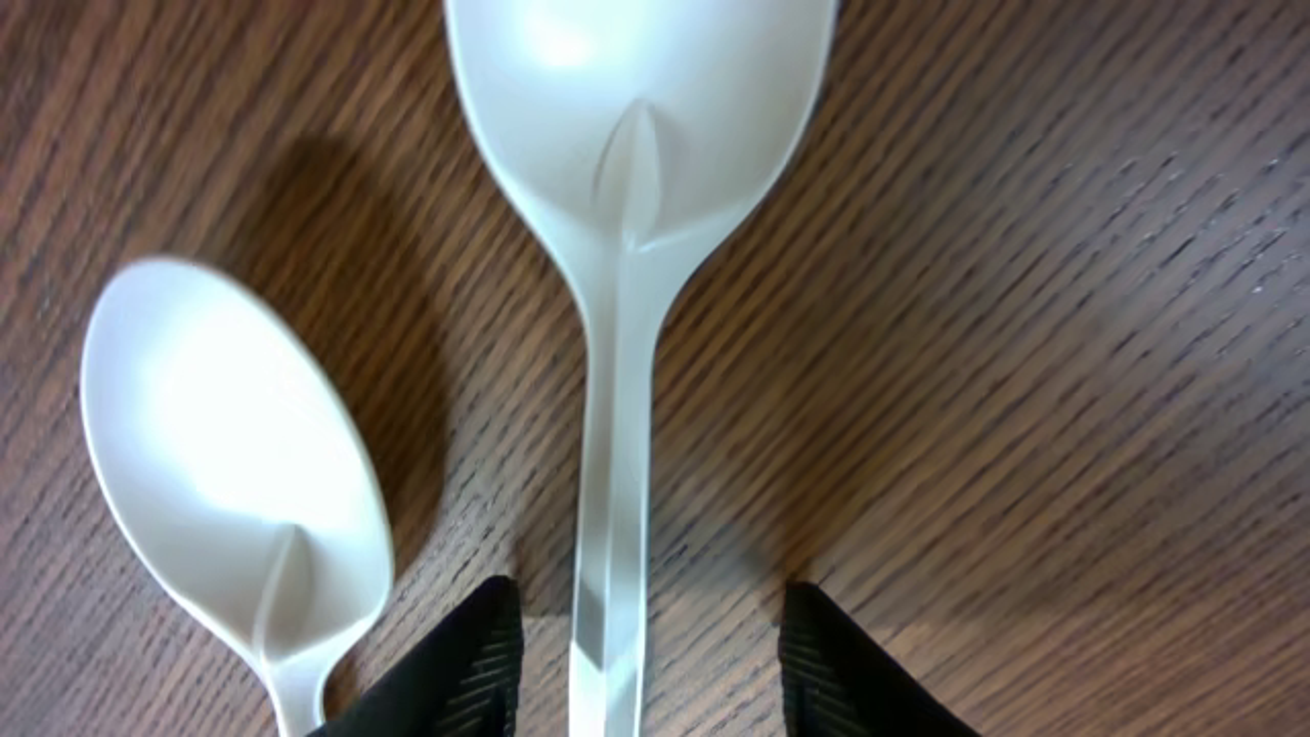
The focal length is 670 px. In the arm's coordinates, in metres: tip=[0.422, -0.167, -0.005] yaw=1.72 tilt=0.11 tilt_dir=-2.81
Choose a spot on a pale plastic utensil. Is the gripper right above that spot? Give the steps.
Pale plastic utensil: pixel (230, 457)
Spot straight below the gripper: (648, 597)
Offset right in the image: about -0.055 m
Offset up in the image: about 0.023 m
Image right, in the arm's axes = (cos(yaw), sin(yaw)) = (cos(1.72), sin(1.72)) = (-0.149, 0.989)
Image up, in the arm's axes = (-sin(yaw), cos(yaw)) = (-0.989, -0.149)
Move = offset right * image right + offset up * image up = -0.055 * (-0.149, 0.989) + 0.023 * (-0.989, -0.149) = (-0.015, -0.058) m
Target = tip + move = (0.422, -0.167) + (-0.015, -0.058) = (0.407, -0.225) m
Distance to move = sqrt((-0.015)^2 + (-0.058)^2) = 0.060 m
Lined up (within 0.02 m)? 0.060 >= 0.02, so no
